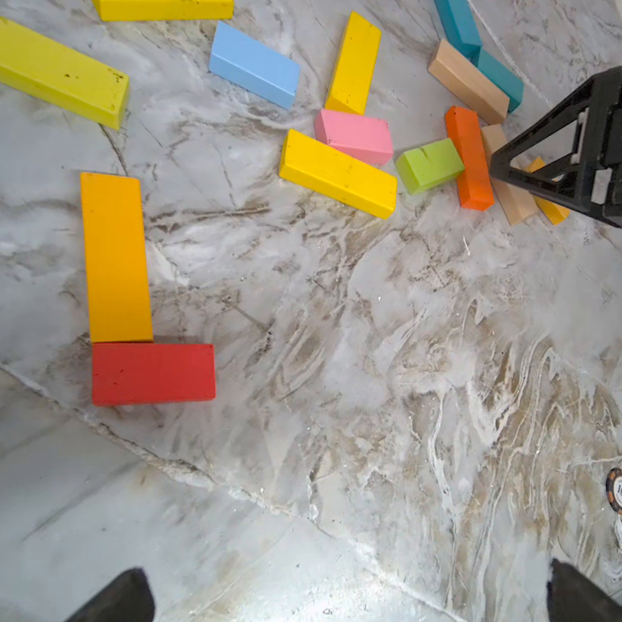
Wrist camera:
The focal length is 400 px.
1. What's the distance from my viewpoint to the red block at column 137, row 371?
8.4 inches
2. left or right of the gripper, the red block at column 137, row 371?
left
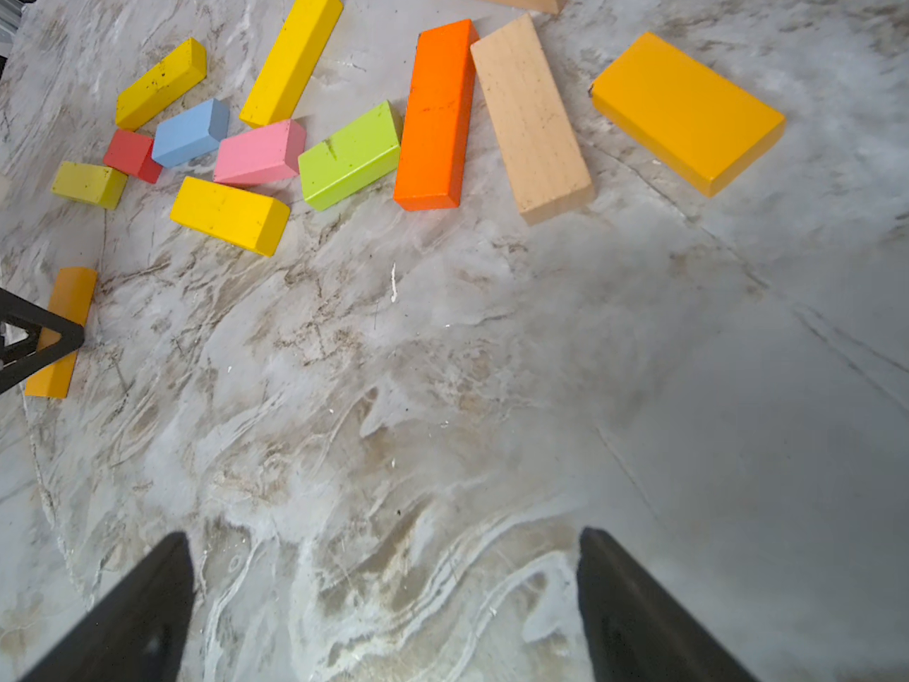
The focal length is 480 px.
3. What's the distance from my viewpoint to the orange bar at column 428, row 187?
8.6 inches
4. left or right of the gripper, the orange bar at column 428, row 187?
right
